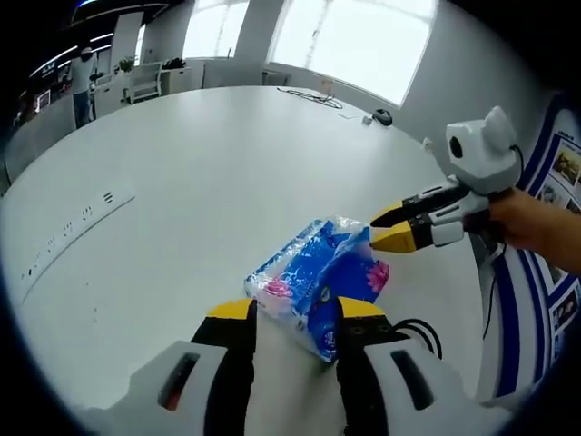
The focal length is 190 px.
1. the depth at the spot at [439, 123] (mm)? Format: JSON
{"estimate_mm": 1320}
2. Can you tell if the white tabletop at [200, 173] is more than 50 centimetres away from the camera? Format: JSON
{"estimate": false}
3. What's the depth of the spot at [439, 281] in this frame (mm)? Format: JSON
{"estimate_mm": 221}
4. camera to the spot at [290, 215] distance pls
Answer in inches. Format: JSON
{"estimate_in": 9.3}
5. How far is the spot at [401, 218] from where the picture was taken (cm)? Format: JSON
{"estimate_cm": 20.4}
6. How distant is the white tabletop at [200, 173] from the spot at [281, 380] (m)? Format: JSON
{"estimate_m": 0.269}
